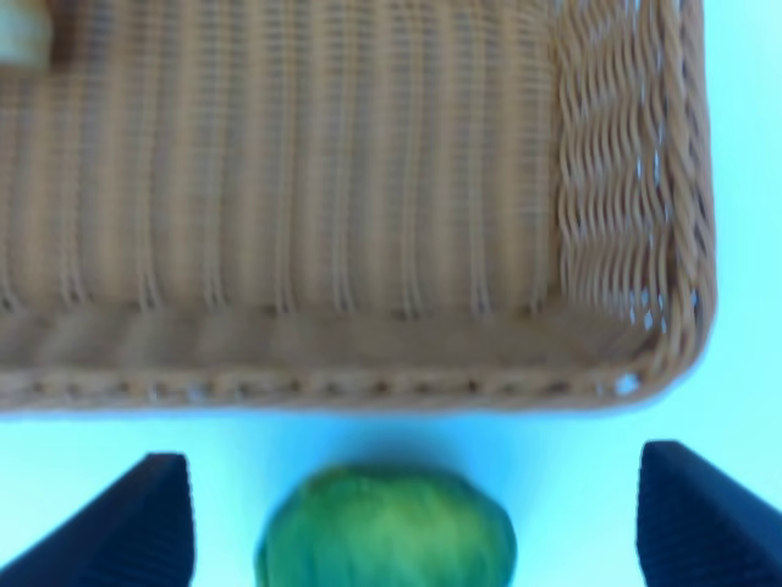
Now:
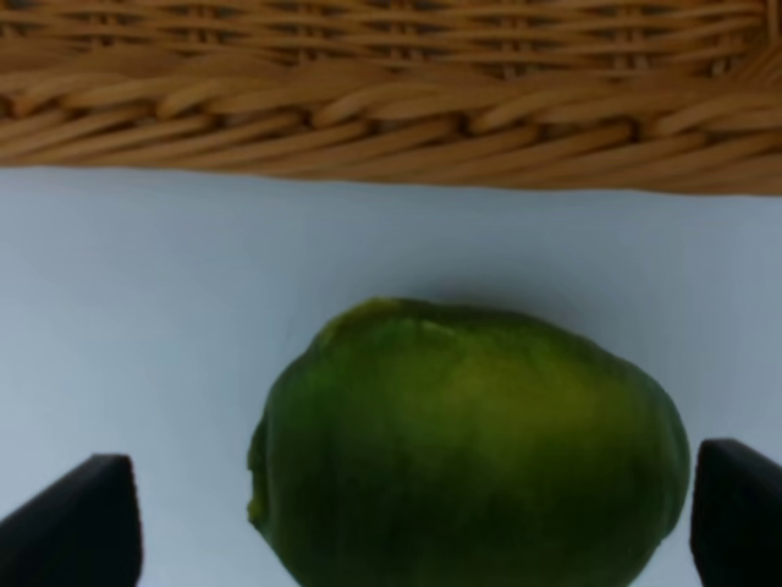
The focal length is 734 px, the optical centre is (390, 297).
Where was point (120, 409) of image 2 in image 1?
hidden
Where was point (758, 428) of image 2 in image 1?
[559, 522]
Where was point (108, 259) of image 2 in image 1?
[118, 442]
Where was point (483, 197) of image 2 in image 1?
hidden
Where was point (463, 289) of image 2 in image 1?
[365, 443]
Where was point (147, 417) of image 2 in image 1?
hidden
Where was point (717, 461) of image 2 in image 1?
on the gripper
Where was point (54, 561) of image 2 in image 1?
on the gripper
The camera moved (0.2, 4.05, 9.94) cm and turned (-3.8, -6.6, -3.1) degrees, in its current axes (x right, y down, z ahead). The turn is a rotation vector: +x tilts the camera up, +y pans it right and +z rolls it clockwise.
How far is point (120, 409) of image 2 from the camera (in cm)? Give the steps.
Match in image 1: hidden, so can't triangulate
Depth ~ 19.1 cm
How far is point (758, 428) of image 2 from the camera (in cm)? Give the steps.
Match in image 1: (559, 522)
Lens distortion: small
With the camera's turn undone = (559, 522) rotated by (3.8, 6.6, 3.1) degrees = (635, 487)
Shift in x = 635 - 758 = -123 px
Pixels from centre = 635 - 390 = 245 px
Depth = (focal length * move right - pixels from centre * move ahead) / shift = (734 * 0.2 - 245 * 9.94) / (-123) = (146.8 - 2435.3) / (-123) = -2288.5 / (-123) = 18.6 cm
